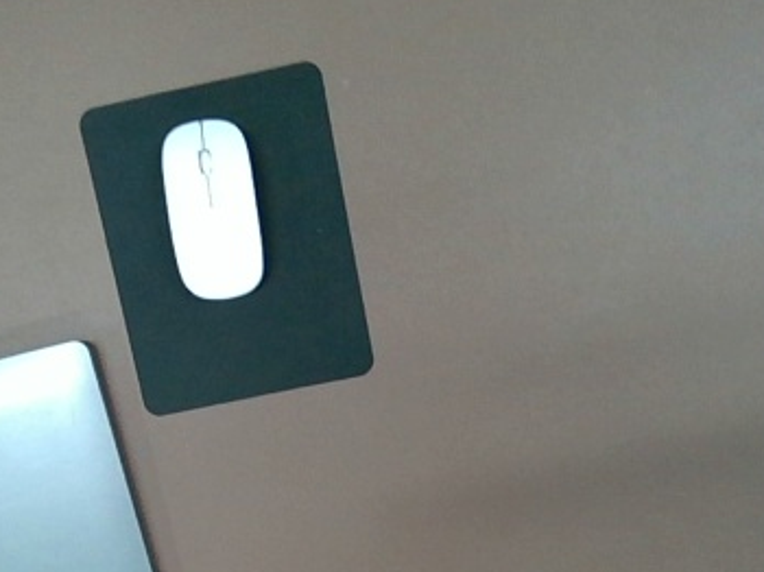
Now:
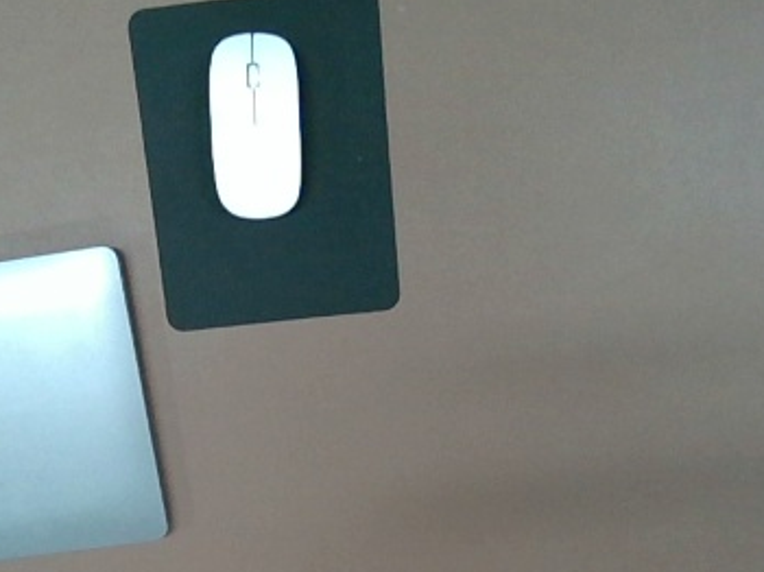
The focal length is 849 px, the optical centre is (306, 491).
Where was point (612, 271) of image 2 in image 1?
[583, 315]
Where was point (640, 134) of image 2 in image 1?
[595, 178]
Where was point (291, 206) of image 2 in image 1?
[256, 283]
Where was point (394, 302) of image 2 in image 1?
[368, 366]
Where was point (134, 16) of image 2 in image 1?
[84, 116]
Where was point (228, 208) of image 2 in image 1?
[193, 291]
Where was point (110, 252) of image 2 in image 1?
[81, 345]
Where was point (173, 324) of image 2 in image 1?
[151, 410]
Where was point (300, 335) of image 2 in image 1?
[277, 408]
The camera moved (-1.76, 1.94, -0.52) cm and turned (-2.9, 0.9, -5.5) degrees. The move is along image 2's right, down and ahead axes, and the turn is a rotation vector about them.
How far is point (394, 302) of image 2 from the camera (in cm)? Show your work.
In image 1: (368, 366)
Lens distortion: small
Without the rotation = (368, 366) rotated by (2.9, -0.9, 5.5) degrees = (369, 328)
Disparity in y = 328 − 302 = 26 px
Pixels from centre = 328 − 491 = -163 px
Depth = (focal length × move down − pixels from centre × move ahead) ÷ disparity = (849 × 1.94 − (-163) × (-0.52)) ÷ 26 = (1647.06 − 84.76) ÷ 26 = 1562.3 ÷ 26 = 60.1 cm
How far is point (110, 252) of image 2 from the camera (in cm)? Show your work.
In image 1: (81, 345)
Lens distortion: small
Without the rotation = (81, 345) rotated by (2.9, -0.9, 5.5) degrees = (82, 278)
Disparity in x = 82 − 110 = -28 px
Pixels from centre = 82 − 306 = -224 px
Depth = (focal length × move right − pixels from centre × move ahead) ÷ disparity = (849 × (-1.76) − (-224) × (-0.52)) ÷ (-28) = (-1494.24 − 116.48) ÷ (-28) = -1610.72 ÷ (-28) = 57.5 cm
